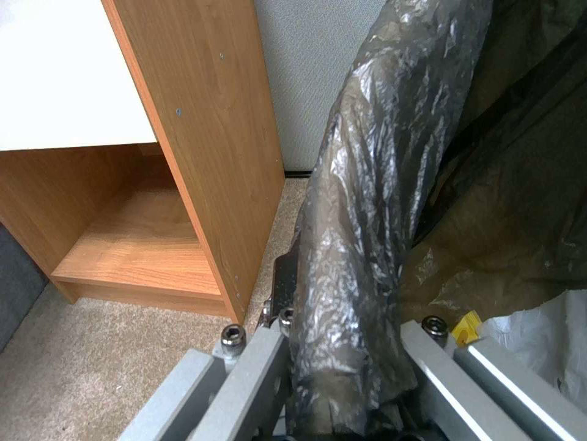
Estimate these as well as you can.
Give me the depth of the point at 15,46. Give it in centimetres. 29.2 cm
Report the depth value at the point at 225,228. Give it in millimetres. 420 mm
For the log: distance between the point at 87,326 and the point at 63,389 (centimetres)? 8.2 cm
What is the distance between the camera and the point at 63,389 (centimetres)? 45.5 cm
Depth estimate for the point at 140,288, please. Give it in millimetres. 487 mm
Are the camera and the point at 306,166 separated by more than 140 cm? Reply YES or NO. NO
